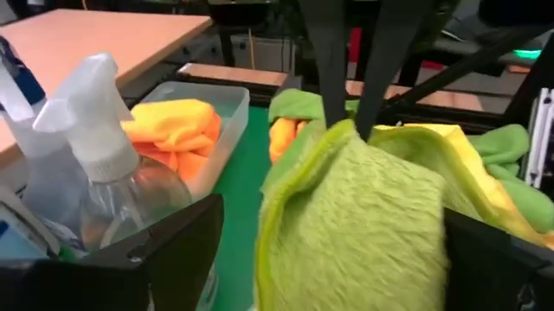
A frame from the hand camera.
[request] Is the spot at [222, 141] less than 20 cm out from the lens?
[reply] no
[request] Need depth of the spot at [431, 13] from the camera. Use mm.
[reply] The camera is 117 mm from the spot at [431, 13].
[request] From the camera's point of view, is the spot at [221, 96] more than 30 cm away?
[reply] yes
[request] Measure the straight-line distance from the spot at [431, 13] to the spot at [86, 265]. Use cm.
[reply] Estimated: 14.3 cm.
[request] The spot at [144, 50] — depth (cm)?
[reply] Approximately 80.4 cm.
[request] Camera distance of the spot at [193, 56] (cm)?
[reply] Roughly 261.8 cm.
